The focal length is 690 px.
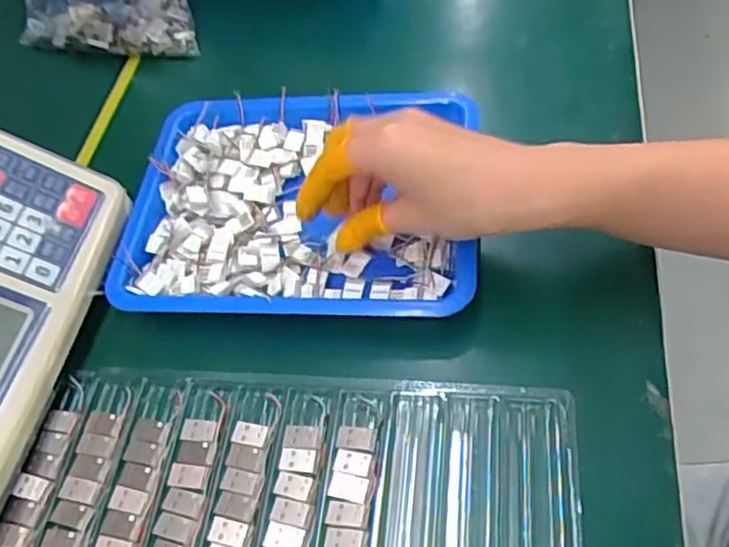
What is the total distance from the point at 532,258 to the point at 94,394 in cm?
27.2

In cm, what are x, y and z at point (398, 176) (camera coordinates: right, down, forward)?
(1.7, -5.0, 35.0)

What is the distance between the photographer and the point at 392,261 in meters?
0.410

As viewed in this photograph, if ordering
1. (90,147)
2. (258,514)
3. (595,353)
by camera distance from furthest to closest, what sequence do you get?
(90,147), (595,353), (258,514)

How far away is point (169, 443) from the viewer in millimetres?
364

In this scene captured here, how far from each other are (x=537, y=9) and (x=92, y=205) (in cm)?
36.5

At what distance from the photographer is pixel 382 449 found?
347 millimetres

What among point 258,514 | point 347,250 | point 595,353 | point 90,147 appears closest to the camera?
point 258,514

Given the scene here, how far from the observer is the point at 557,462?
33.5 cm

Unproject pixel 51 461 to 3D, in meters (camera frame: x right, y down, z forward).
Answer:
(-0.167, 0.100, 0.366)

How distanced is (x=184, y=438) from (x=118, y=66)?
0.356 meters

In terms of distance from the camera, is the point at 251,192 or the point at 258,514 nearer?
the point at 258,514

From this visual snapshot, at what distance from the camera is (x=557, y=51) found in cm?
51.8

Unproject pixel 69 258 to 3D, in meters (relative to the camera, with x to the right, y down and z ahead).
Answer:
(-0.173, -0.009, 0.404)

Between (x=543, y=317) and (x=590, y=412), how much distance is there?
6.5 cm

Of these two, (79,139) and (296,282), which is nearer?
(296,282)

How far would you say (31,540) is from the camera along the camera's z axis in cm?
34.4

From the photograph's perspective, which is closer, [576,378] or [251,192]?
[576,378]

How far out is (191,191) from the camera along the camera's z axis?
451 mm

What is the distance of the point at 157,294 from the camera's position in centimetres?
40.3

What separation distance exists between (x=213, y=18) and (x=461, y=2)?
22.1cm

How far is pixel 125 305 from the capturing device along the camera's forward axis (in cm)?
39.8

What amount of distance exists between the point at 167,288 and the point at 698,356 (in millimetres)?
946
